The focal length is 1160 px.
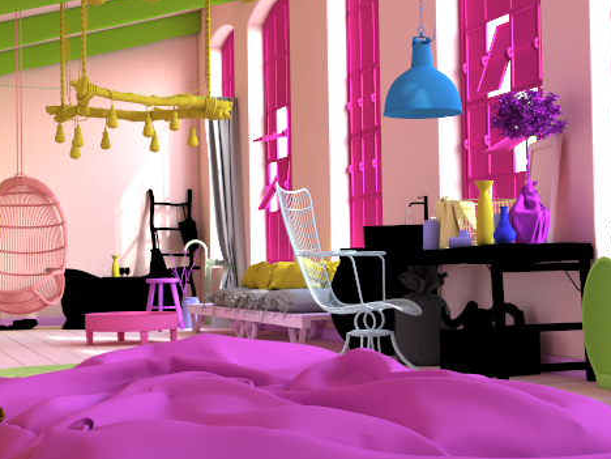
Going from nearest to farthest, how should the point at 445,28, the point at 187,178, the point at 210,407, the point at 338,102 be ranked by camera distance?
the point at 210,407, the point at 445,28, the point at 338,102, the point at 187,178

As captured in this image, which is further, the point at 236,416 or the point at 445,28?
the point at 445,28

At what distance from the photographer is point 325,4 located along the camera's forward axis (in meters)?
11.1

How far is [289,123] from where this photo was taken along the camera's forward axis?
1274 cm

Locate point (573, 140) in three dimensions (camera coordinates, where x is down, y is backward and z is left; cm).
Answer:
(-54, -705, -164)

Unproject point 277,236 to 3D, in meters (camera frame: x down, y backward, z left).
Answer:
(0.07, -13.17, 0.32)

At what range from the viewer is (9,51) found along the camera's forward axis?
1459 centimetres

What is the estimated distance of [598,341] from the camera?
21.5 feet

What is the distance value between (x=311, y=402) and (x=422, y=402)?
1.11 feet

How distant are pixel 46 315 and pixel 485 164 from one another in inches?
312

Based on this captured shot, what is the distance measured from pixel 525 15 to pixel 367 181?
302 centimetres

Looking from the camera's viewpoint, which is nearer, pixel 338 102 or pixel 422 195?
pixel 422 195

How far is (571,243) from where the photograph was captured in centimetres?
675

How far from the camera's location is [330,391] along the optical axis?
8.79 ft

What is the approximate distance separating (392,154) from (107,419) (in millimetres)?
7245

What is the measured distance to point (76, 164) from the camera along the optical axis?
15001mm

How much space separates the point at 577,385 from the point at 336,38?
5.38 metres

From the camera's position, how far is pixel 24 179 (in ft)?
36.4

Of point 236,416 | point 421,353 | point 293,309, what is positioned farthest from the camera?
point 293,309

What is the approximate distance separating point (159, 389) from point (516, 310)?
16.2ft

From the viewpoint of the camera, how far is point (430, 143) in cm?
894

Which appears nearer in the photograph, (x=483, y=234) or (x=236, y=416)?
(x=236, y=416)

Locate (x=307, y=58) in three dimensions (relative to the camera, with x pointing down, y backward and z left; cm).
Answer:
(-171, -1155, -2)
